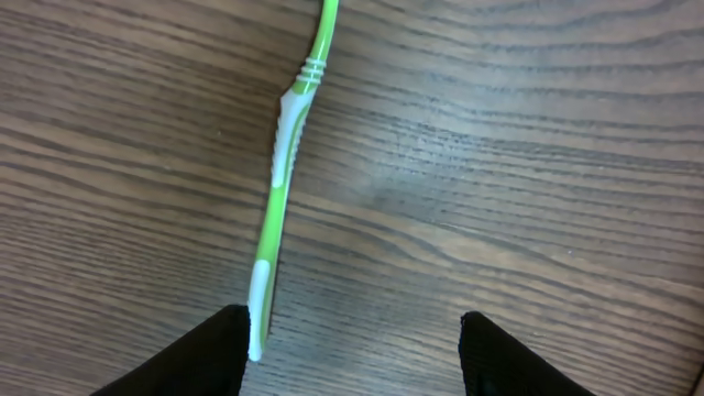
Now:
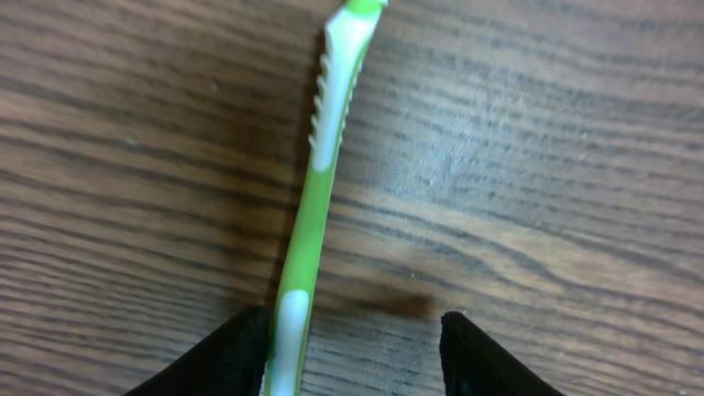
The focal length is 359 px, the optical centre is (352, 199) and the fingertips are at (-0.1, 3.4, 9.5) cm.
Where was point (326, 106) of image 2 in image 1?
[278, 150]
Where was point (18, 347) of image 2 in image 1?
[102, 295]
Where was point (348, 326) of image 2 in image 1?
[307, 286]
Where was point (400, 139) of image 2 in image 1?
[339, 165]
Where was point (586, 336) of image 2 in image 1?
[469, 295]
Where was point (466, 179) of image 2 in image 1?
[384, 192]
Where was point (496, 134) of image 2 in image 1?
[404, 162]
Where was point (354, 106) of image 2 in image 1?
[306, 145]
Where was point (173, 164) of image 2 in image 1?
[193, 182]
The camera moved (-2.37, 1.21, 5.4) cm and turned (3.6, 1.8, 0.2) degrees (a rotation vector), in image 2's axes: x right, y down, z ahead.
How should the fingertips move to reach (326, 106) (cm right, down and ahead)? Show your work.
Same point in image 1: (278, 150)
Lens distortion: small
With the camera's turn undone = (278, 150) rotated by (-3.6, -1.8, -0.2) degrees = (267, 173)
Parallax in y = 173 − 106 = 67 px
Pixels from centre = 173 − 199 = -26 px
Depth = (focal length × move down − pixels from centre × move ahead) ÷ parallax = (359 × 1.21 − (-26) × 5.4) ÷ 67 = (434.39 − (-140.4)) ÷ 67 = 574.79 ÷ 67 = 8.6 cm
Right of the camera = (x − centre x) × depth ÷ focal length = (326 − 352) × 8.6 ÷ 359 = -0.6 cm
Down from the camera = (y − centre y) × depth ÷ focal length = (106 − 199) × 8.6 ÷ 359 = -2.2 cm
Offset = (right, down, depth) − fingertips = (-0.6, -2.2, 8.6) − (-0.1, 3.4, 9.5) = (-0.5, -5.6, -0.9) cm
Between the fingers? no
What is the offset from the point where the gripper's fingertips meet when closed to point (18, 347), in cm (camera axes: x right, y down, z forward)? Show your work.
Same point in image 1: (102, 295)
Lens distortion: small
With the camera's turn undone = (102, 295) rotated by (-3.6, -1.8, -0.2) degrees = (80, 323)
Parallax in x = 80 − 18 = 62 px
Pixels from centre = 80 − 352 = -272 px
Depth = (focal length × move right − pixels from centre × move ahead) ÷ parallax = (359 × (-2.37) − (-272) × 5.4) ÷ 62 = (-850.83 − (-1468.8)) ÷ 62 = 617.97 ÷ 62 = 10.0 cm
Right of the camera = (x − centre x) × depth ÷ focal length = (18 − 352) × 10.0 ÷ 359 = -9.3 cm
Down from the camera = (y − centre y) × depth ÷ focal length = (347 − 199) × 10.0 ÷ 359 = 4.1 cm
Offset = (right, down, depth) − fingertips = (-9.3, 4.1, 10.0) − (-0.1, 3.4, 9.5) = (-9.2, 0.7, 0.5) cm
Between the fingers? no
